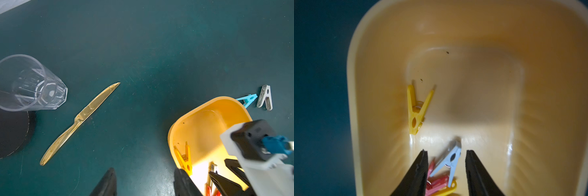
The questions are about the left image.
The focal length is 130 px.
Prompt: How much left-right adjustment before the fingers are lined up with the gold knife at (80, 123)? Round it.
Response: left 14 cm

Prompt: How far in front of the tool tip does the gold knife at (80, 123) sit along the gripper's pointing direction, ignoring sideways offset? Round it.
Response: 17 cm

Prompt: What is the lateral distance, with direction, from the gripper tips to the light blue clothespin at (247, 100)? Round it.
Response: right 24 cm

Prompt: What distance along the pointing axis separates the jaws from the light blue clothespin at (247, 100)? Round it.
Response: 22 cm

